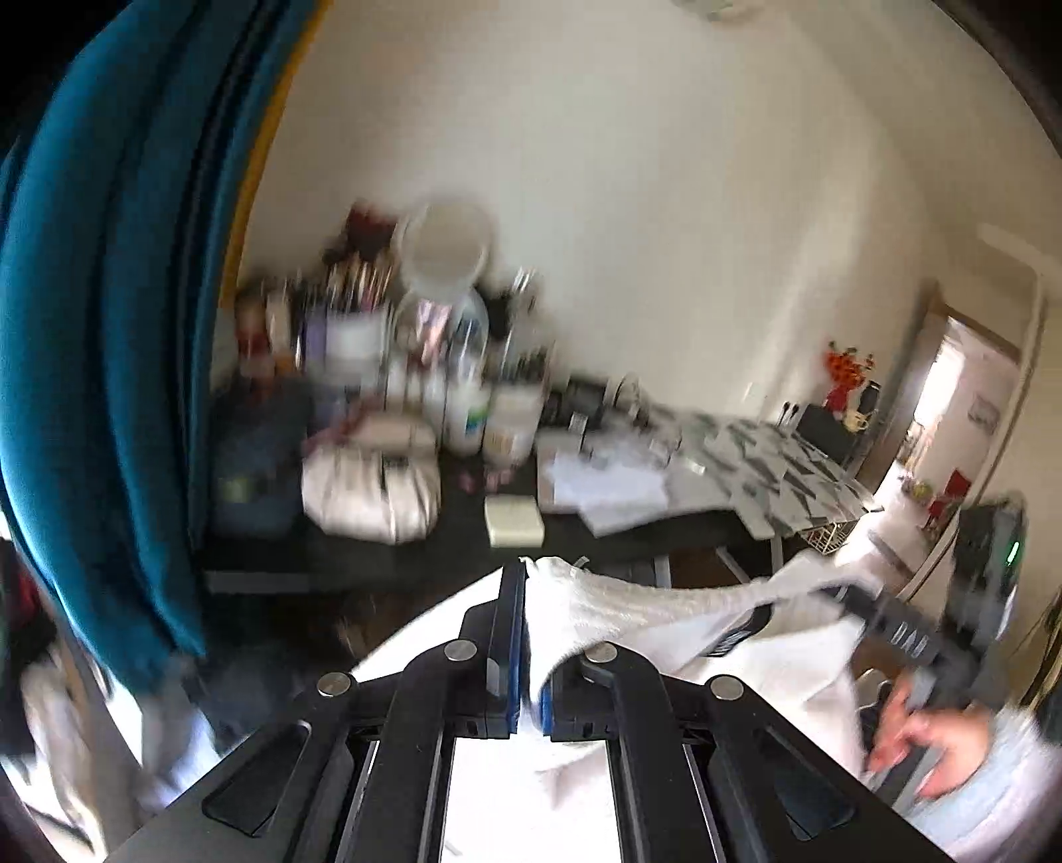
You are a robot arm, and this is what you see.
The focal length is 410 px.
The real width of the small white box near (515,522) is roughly 0.084 meters.
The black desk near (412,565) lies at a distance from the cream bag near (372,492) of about 0.104 meters.
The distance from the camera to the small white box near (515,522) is 0.578 meters.
